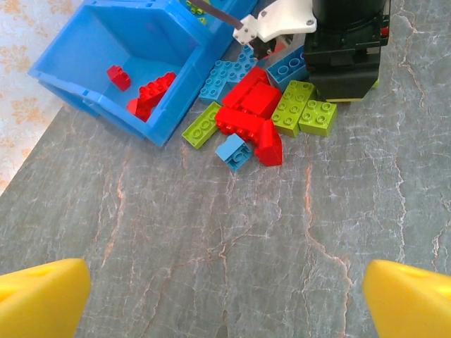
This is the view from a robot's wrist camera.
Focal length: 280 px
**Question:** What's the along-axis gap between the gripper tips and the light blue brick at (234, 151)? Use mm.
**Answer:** The forward distance from the fingertips along the gripper's pointing direction to the light blue brick at (234, 151) is 218 mm.

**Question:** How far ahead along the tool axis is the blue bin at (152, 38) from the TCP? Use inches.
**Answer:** Projected onto the approach axis, the distance from the fingertips to the blue bin at (152, 38) comes to 15.4 in.

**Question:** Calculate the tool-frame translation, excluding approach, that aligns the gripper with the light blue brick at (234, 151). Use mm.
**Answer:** In the end effector's frame, pointing the fingers straight at the light blue brick at (234, 151) calls for a shift of 9 mm to the right and 45 mm down.

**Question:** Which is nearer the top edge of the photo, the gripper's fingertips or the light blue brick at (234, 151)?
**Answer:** The light blue brick at (234, 151) is nearer the top of the photo than the gripper's fingertips.

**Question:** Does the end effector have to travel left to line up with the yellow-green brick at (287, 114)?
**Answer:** no

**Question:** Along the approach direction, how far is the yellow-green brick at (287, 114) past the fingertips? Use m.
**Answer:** The axial distance from the jaws to the yellow-green brick at (287, 114) is 0.244 m.

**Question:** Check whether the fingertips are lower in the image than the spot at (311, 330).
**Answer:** No.

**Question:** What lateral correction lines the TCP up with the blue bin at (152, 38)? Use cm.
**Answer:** The arm's lateral step to align the jaws with the blue bin at (152, 38) is 11.2 cm to the left.

